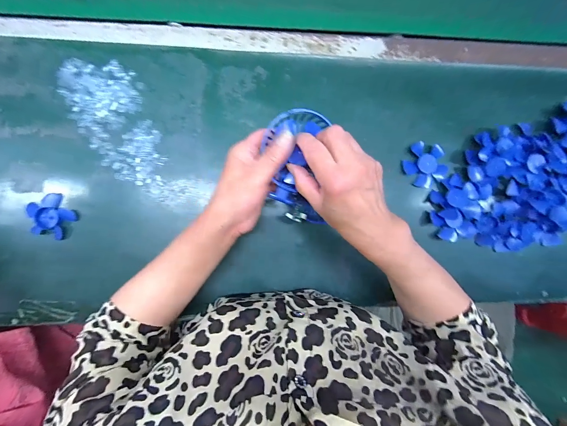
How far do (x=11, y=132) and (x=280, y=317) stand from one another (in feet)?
1.512

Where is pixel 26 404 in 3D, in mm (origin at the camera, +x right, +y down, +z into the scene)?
(-310, 231, 321)

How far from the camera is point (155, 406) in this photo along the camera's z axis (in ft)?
0.695

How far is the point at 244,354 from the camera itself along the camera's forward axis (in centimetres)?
25.3

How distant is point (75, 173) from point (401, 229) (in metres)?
0.447

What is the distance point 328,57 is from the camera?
41.1cm

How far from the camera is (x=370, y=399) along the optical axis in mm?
225

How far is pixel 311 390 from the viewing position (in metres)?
0.237

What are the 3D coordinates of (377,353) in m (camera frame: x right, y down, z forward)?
(0.093, 0.139, 0.263)

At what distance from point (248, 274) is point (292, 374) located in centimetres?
20.3

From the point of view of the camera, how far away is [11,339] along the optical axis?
36.7 centimetres

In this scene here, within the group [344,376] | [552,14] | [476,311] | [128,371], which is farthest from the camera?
[552,14]

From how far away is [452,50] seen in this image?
1.405 feet

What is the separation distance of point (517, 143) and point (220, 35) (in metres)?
0.503

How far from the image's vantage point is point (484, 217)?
1.422 feet

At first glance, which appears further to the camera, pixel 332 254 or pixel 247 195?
pixel 332 254

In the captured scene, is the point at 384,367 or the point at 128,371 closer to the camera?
the point at 384,367

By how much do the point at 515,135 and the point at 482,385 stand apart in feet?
1.285

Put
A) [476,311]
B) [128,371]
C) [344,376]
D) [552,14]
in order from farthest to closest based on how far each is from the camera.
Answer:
[552,14] > [476,311] > [128,371] > [344,376]

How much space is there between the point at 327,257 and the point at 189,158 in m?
0.266

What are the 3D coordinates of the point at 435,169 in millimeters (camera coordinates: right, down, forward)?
(246, -71, 432)

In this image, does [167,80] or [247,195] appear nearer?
[247,195]

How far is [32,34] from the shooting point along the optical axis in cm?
38.1
